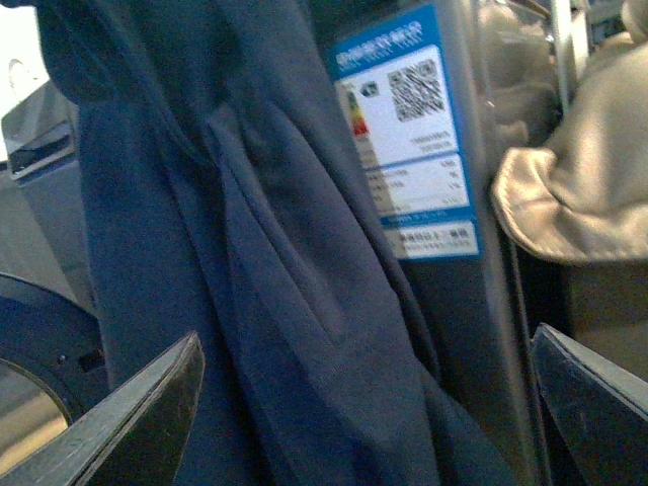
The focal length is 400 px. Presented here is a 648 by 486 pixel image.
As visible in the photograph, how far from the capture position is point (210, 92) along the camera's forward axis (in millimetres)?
190

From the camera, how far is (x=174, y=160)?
21.8 cm

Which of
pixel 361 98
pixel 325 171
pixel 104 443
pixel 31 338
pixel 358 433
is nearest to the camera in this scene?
pixel 104 443

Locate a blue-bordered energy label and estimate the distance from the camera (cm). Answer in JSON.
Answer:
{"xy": [411, 141], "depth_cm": 22.3}

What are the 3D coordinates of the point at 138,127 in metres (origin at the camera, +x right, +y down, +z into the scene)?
(-0.101, -0.066, 0.217)

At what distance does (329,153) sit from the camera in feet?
0.585

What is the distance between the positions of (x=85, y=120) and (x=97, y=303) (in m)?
0.105

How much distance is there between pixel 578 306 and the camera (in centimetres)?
24.6

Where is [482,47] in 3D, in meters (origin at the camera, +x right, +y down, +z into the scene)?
(0.083, -0.106, 0.211)

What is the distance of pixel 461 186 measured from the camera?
218 millimetres

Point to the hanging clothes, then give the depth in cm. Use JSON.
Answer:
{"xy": [274, 305], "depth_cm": 15.7}

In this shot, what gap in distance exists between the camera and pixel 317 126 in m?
0.178

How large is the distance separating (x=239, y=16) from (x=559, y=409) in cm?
18.1

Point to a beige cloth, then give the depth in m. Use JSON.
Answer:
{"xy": [576, 182], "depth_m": 0.199}

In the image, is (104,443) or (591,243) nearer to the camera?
(104,443)

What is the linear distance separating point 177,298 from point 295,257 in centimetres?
10.4

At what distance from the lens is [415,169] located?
0.228 m

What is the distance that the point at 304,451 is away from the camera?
187mm

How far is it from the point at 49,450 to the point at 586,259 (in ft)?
0.673

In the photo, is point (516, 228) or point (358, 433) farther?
point (516, 228)
